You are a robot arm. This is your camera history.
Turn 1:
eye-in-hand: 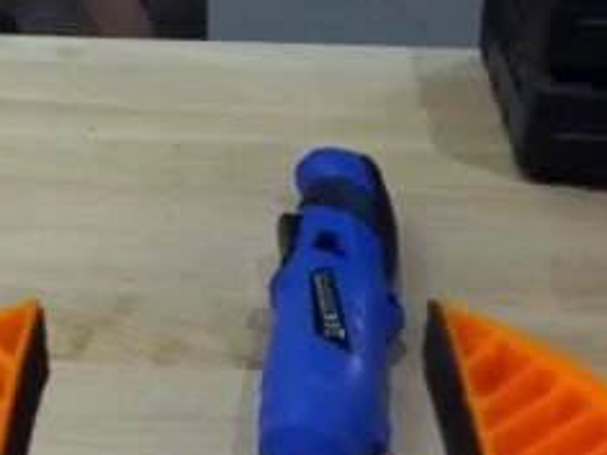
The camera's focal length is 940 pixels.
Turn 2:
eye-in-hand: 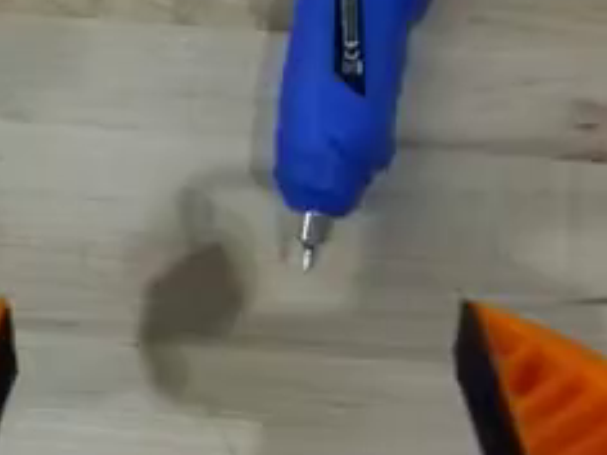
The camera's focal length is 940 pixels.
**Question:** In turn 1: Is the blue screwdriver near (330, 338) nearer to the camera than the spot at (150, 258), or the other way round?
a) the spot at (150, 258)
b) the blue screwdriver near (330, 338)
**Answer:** b

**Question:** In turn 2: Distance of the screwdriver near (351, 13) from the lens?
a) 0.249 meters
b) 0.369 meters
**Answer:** b

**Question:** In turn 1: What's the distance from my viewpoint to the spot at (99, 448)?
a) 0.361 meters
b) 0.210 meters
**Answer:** a

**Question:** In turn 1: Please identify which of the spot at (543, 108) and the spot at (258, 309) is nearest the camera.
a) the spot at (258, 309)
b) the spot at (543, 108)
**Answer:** a

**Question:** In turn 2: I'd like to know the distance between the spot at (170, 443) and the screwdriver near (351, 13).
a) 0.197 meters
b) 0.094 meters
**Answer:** a

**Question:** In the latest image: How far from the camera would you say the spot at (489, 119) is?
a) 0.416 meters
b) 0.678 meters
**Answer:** a

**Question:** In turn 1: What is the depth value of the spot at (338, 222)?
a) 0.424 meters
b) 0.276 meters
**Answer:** a

